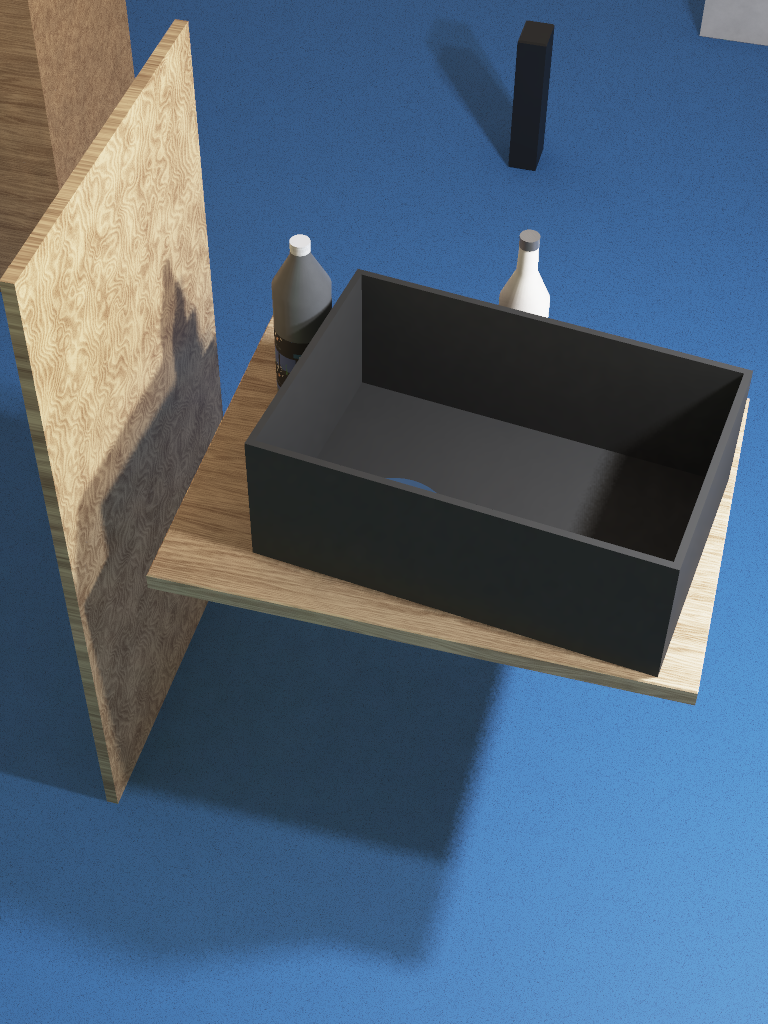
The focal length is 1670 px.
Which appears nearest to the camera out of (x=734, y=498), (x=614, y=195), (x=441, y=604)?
(x=441, y=604)

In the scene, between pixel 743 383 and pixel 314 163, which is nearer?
pixel 743 383

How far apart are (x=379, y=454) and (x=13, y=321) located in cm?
67.2

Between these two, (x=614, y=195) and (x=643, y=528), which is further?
(x=614, y=195)

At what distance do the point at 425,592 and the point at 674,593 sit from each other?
36.5 cm

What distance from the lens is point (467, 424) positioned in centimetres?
257.6

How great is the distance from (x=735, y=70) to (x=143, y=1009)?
9.657ft

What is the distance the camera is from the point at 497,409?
2568 mm

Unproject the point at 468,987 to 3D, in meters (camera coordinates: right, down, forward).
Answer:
(0.132, 0.742, 2.606)

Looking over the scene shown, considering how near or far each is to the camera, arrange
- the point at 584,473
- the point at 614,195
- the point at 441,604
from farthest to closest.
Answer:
the point at 614,195 → the point at 584,473 → the point at 441,604

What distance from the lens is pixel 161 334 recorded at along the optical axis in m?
2.571

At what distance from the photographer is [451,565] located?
224.9cm

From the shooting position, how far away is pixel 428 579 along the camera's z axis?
2.289 meters

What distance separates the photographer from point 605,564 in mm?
2132

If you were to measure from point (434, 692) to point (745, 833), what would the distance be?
1.943 ft

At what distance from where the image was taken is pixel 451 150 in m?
4.131

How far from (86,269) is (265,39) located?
8.020 feet

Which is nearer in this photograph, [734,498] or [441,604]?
[441,604]

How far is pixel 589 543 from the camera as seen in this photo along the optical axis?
211.7cm

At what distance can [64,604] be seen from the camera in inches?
123.20

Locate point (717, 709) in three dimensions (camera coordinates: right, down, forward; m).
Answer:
(0.594, 0.352, 2.973)

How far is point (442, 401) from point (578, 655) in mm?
522

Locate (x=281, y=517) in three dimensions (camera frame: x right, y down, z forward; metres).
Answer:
(-0.142, 0.008, 2.316)
